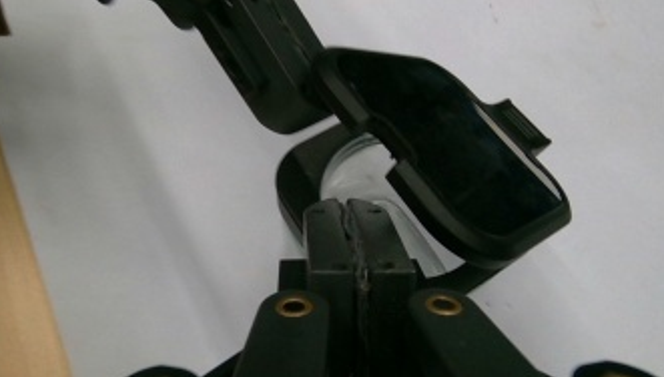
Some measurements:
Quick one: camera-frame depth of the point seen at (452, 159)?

About 12.6 centimetres

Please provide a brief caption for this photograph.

A black gripper is positioned in front of a black object with a glossy dark panel.

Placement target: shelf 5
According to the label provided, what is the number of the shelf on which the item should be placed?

The item should be placed on shelf 5.

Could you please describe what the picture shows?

The picture shows the closed black jaws of a gripper before a black device with a dark glossy panel and a clear, rounded part, all above a pale surface with a wooden edge at the left.

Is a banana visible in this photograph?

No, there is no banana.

